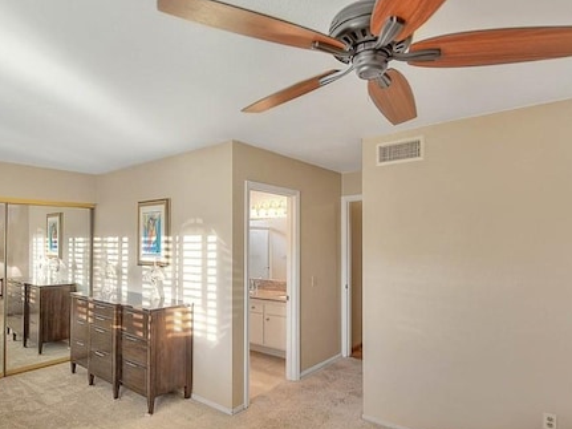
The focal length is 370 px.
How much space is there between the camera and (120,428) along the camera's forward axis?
299cm

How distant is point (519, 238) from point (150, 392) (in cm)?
315

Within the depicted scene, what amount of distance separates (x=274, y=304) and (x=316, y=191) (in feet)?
5.10

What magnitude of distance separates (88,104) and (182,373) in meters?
2.48

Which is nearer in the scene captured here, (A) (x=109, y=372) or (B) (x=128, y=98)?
(B) (x=128, y=98)

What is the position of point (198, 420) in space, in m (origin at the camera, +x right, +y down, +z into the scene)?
(-0.73, 1.72, 3.13)

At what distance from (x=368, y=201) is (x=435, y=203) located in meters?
0.57

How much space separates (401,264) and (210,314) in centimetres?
178

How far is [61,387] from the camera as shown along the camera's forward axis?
3.84 metres

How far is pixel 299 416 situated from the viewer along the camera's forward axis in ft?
10.5

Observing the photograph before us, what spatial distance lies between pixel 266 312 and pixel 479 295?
9.36 feet

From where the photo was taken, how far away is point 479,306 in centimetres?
261

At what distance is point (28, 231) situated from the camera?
4.42m

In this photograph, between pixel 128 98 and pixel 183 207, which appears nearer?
pixel 128 98

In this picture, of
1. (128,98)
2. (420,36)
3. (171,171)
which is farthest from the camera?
(171,171)

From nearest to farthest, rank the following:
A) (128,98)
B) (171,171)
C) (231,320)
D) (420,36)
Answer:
(420,36)
(128,98)
(231,320)
(171,171)

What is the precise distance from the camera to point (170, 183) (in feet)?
13.1

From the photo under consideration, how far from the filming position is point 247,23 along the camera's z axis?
3.49ft

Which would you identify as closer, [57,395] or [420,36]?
[420,36]

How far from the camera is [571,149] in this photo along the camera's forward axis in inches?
91.7

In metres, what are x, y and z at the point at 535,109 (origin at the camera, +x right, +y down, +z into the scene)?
(1.67, -0.70, 2.45)

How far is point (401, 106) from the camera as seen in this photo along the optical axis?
170 cm

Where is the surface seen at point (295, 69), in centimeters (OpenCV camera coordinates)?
(5, -75, 192)
